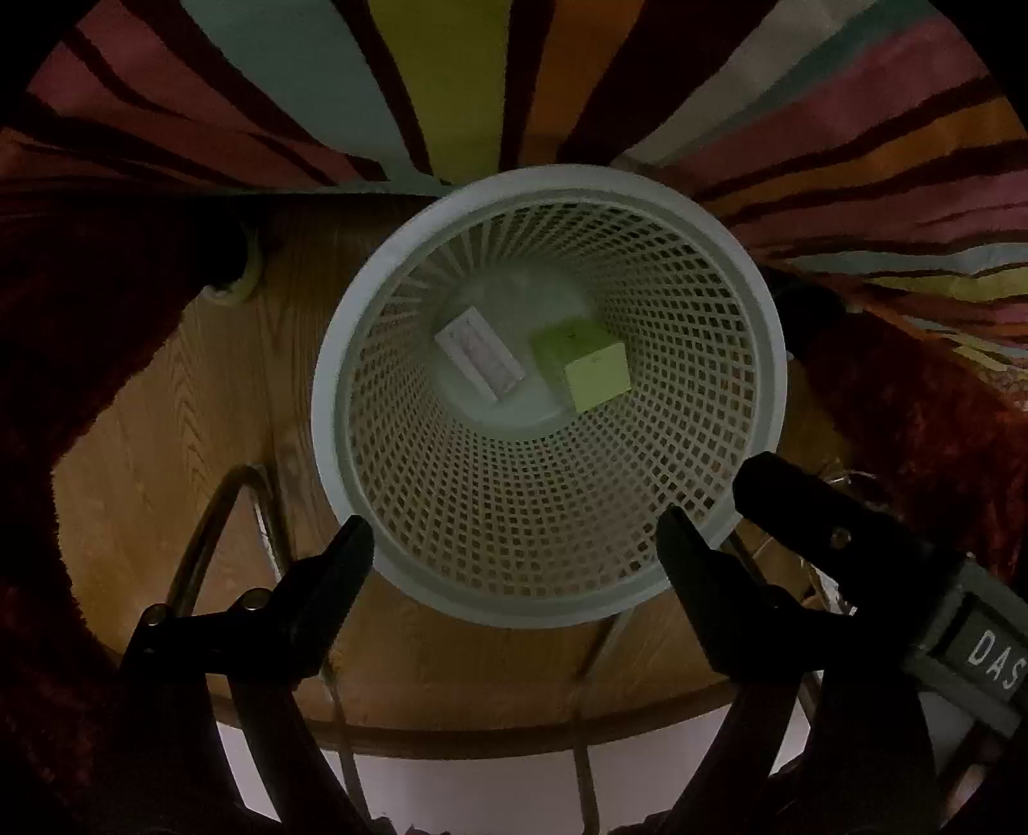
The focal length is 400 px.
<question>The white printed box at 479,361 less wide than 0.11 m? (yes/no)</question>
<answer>yes</answer>
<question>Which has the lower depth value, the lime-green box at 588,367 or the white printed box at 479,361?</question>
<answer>lime-green box</answer>
